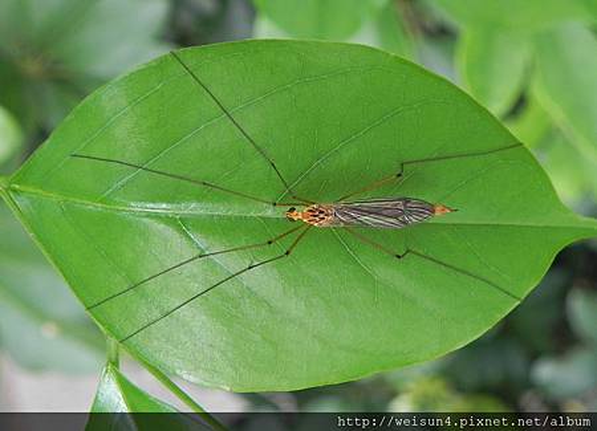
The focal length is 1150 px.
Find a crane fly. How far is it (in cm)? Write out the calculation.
Location: (309, 215)
Edge pixels: (70, 155), (520, 143)
Span in pixels = √((520 - 70)² + (155 - 143)²) = 450 px
Physical span ≈ 4.1 cm
Depth = focal length · physical span / span in pixels = 1150 · 4.1 / 450 = 10.5 cm
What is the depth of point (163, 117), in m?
0.10
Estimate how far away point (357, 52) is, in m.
0.09
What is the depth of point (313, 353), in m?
0.10
